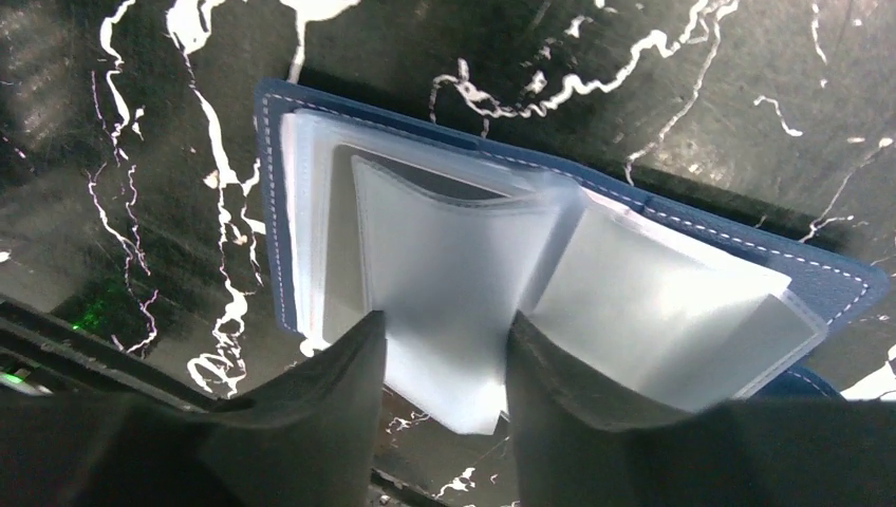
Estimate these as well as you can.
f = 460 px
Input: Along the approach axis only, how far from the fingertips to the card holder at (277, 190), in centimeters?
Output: 2.2
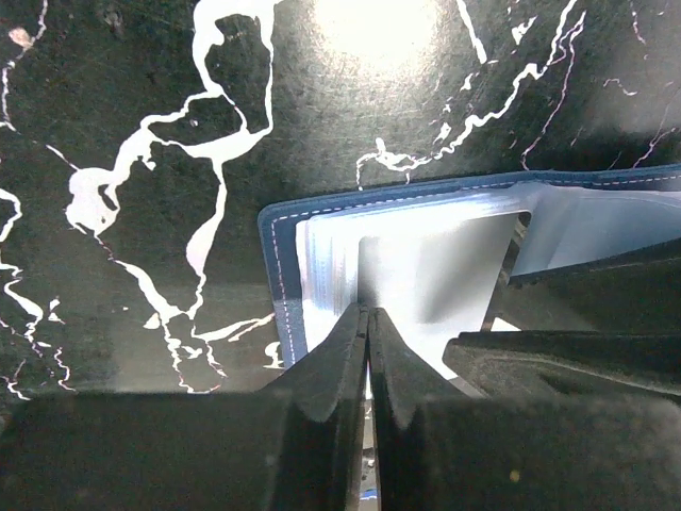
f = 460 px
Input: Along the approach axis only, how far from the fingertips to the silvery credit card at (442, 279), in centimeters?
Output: 1.2
